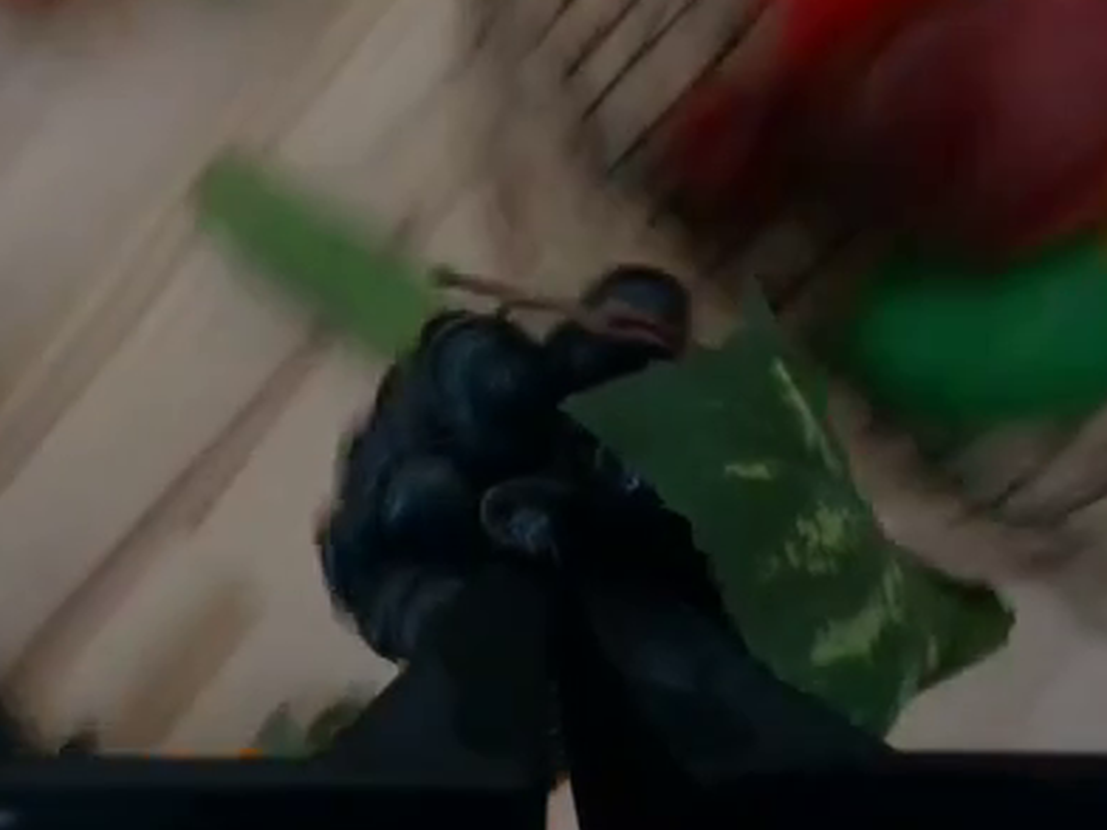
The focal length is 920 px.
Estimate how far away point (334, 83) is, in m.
0.36
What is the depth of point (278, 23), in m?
0.36
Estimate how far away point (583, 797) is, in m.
0.09
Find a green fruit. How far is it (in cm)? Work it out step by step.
Position in the image: (978, 351)
Edge pixels: (1009, 271), (1026, 423)
Apparent span = sqrt((1026 - 1009)^2 + (423 - 271)^2) = 153 px
Real span ≈ 4.4 cm
Depth = focal length * real span / apparent span = 920 * 4.4 / 153 = 26.5 cm
